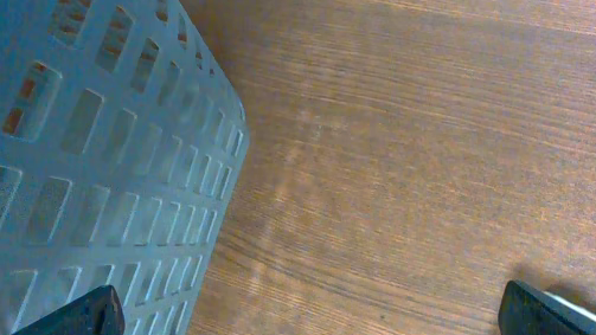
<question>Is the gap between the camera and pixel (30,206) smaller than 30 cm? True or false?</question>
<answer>True</answer>
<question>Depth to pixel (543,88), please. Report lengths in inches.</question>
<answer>12.4</answer>
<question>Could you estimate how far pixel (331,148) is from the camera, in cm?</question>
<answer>35.1</answer>
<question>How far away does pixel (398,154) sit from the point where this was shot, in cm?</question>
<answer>33.4</answer>
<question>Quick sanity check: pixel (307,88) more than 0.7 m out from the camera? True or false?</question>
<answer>False</answer>
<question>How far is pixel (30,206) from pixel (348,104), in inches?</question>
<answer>10.6</answer>
